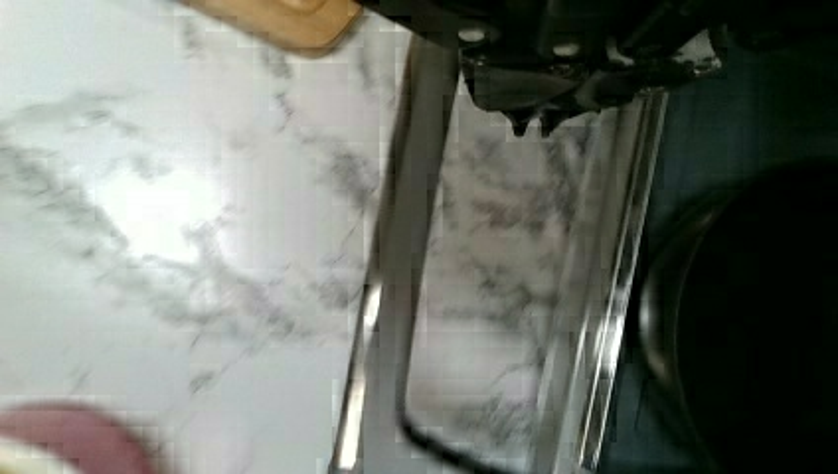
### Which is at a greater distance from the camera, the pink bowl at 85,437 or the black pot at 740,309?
black pot

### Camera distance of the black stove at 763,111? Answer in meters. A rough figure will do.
0.35

